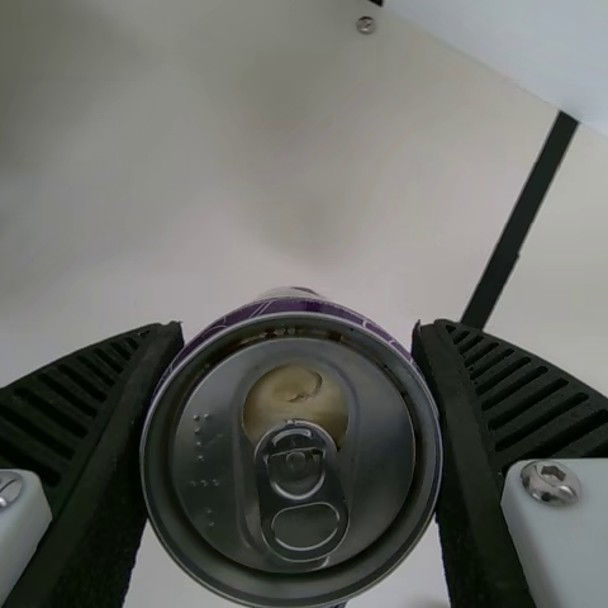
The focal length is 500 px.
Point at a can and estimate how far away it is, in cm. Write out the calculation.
Position in the image: (291, 449)
Endpoints: (166, 372), (417, 539)
Apparent size = sqrt((417 - 166)^2 + (539 - 372)^2) = 301 px
Actual size: about 5.5 cm
Distance = focal length * actual size / apparent size = 500 * 5.5 / 301 = 9.1 cm
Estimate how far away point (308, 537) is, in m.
0.087
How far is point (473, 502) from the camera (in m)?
0.069
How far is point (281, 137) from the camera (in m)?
0.353
